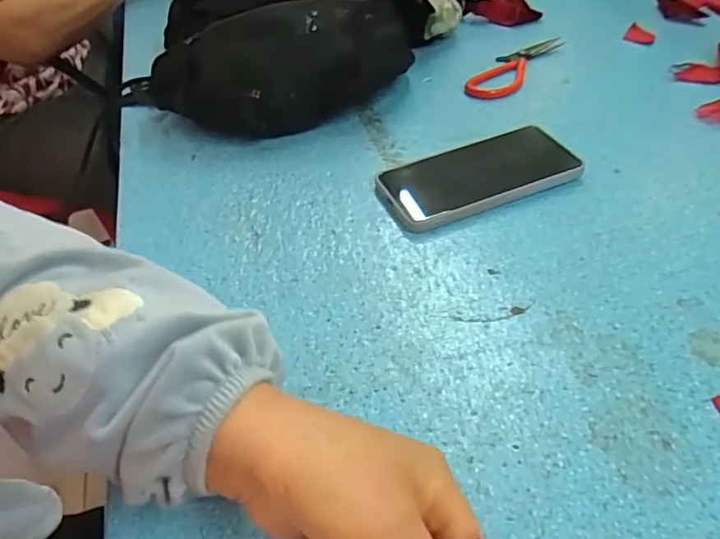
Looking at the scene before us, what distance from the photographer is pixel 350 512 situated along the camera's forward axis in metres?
0.200

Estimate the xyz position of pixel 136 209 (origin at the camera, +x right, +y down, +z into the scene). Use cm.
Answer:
(-19.2, -5.1, 46.9)

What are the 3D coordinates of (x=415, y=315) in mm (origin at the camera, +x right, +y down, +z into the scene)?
(37, 31, 368)

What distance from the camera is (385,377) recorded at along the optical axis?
335mm

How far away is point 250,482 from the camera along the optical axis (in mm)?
216

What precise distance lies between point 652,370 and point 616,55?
43.1cm

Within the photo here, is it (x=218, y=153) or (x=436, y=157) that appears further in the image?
(x=218, y=153)

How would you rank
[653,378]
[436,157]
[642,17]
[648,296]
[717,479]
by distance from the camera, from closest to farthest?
[717,479] < [653,378] < [648,296] < [436,157] < [642,17]

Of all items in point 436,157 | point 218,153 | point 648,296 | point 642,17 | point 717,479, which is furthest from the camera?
point 642,17

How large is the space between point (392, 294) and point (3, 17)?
24.94 inches

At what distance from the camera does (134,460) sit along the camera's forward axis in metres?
0.223

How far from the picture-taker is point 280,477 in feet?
0.678

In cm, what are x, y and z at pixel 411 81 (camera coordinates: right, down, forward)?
(5.6, -20.4, 59.3)

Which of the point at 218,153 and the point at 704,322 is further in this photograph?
the point at 218,153

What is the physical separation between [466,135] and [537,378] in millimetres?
255

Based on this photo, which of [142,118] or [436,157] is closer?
[436,157]

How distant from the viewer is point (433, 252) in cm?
40.7

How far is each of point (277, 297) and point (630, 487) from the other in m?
0.243

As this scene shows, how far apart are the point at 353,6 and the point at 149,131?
0.812 feet

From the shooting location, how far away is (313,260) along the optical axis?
1.350ft

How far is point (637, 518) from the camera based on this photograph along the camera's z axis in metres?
0.271

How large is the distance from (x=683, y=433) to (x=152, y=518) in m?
0.288

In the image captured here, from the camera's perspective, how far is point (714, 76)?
559mm
